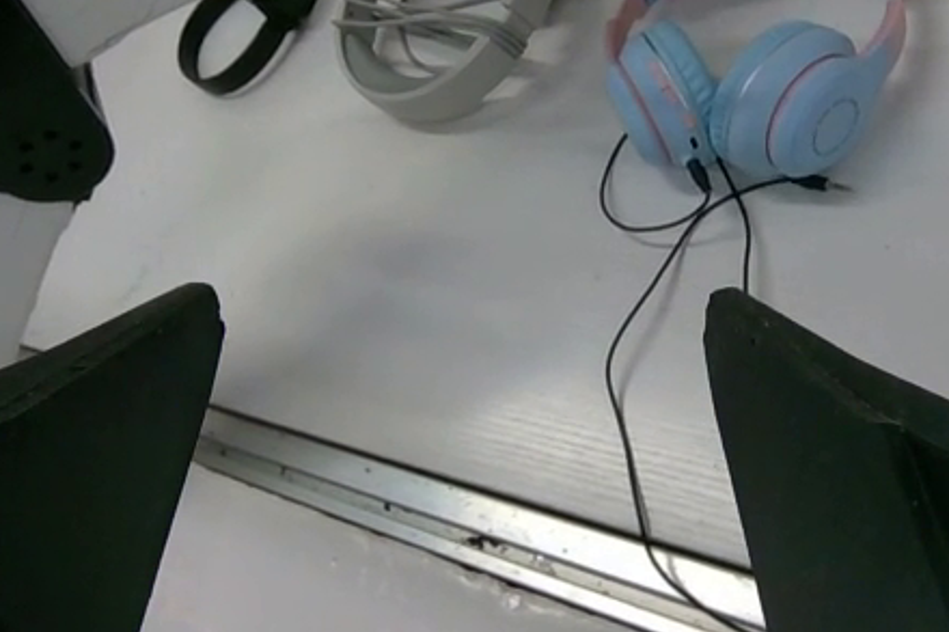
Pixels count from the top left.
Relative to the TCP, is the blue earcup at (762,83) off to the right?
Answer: yes
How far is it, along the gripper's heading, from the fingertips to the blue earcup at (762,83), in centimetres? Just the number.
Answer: 24.9
